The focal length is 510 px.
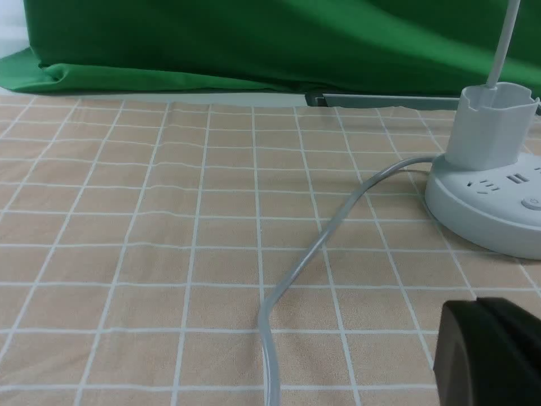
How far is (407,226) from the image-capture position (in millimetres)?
397

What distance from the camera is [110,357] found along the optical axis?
28.3cm

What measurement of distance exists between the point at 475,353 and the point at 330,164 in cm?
38.6

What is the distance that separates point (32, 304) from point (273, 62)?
391 mm

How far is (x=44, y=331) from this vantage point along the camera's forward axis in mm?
297

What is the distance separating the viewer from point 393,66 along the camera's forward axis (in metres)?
0.597

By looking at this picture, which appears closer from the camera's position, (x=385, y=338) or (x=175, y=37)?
(x=385, y=338)

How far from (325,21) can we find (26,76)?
34.5 centimetres

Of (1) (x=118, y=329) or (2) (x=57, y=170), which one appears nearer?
(1) (x=118, y=329)

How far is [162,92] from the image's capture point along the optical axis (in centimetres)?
59.2

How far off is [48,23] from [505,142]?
486 mm

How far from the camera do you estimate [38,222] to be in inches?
14.97

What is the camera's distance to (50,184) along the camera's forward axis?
16.68 inches

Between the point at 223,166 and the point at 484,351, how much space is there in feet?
1.255

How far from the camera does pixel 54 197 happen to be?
0.409m

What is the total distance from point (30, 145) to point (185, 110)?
158 millimetres

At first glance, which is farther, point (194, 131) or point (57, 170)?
point (194, 131)

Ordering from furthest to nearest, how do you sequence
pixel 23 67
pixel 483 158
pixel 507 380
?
pixel 23 67, pixel 483 158, pixel 507 380

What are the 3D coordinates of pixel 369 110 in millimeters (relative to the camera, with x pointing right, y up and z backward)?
(113, 105, -579)

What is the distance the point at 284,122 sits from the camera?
0.543 metres

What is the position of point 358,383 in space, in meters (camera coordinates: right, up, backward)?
(0.048, -0.099, -0.276)

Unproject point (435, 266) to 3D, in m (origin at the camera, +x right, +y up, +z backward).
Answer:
(0.118, -0.045, -0.359)

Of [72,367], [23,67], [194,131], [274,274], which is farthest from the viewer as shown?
[23,67]
